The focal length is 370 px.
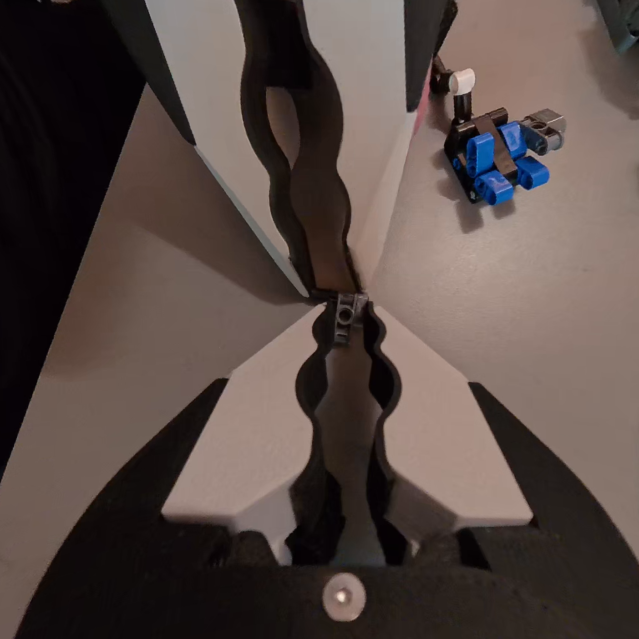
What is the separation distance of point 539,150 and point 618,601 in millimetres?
154

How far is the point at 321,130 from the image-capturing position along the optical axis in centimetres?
17.3

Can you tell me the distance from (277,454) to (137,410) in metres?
0.101

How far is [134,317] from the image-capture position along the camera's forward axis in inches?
6.24

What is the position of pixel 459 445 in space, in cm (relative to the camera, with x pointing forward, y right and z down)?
(7.3, 3.0, 2.6)

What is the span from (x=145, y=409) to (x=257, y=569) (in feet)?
0.384

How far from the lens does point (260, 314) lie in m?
0.157

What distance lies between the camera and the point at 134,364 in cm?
15.5

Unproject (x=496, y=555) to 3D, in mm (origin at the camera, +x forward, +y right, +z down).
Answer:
(53, 28, 37)

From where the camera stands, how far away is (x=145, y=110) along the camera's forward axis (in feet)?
0.576

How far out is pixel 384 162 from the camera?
0.369 feet

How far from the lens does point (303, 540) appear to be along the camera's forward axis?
0.139m

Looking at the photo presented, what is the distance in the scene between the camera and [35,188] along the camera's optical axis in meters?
0.214

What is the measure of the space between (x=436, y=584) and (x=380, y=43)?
0.118m

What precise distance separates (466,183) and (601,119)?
3.03 inches

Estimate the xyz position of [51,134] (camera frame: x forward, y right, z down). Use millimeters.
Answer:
(228, -149, -103)

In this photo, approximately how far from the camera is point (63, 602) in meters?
0.052

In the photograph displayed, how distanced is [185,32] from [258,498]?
119 mm
